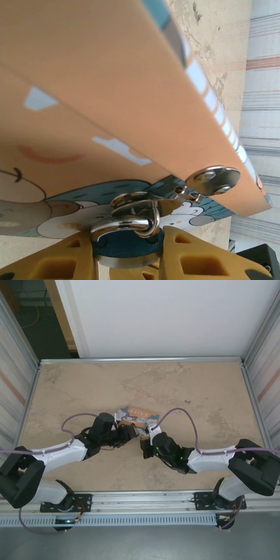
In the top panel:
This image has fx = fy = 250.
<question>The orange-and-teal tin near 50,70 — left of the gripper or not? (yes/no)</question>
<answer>Yes.</answer>
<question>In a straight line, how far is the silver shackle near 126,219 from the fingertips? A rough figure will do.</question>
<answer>2 centimetres.</answer>
